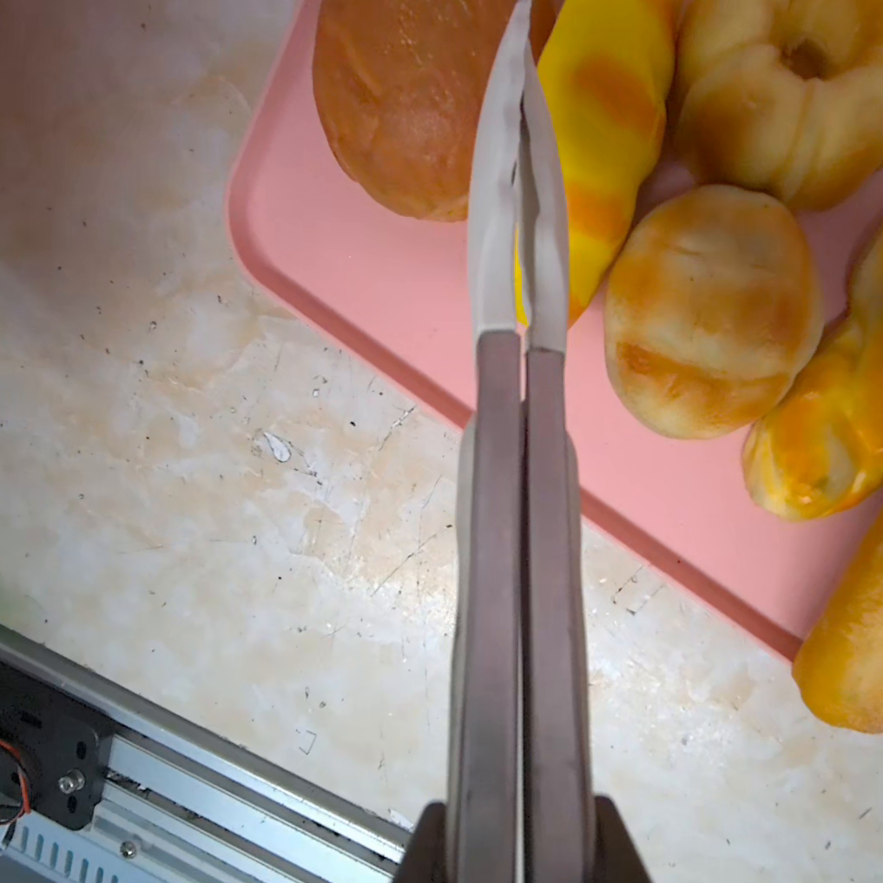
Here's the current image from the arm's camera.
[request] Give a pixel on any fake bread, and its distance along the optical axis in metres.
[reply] (712, 306), 0.190 m
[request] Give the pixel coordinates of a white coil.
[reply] not visible
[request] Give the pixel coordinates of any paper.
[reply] not visible
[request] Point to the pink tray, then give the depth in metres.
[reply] (386, 297), 0.258 m
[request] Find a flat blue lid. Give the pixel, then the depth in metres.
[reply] not visible
